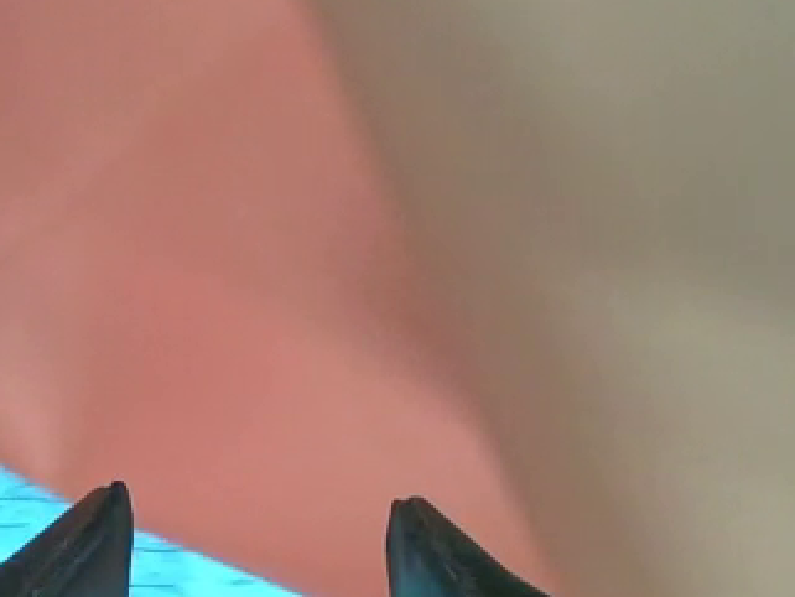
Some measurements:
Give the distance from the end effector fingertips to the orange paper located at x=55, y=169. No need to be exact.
around 15 centimeters
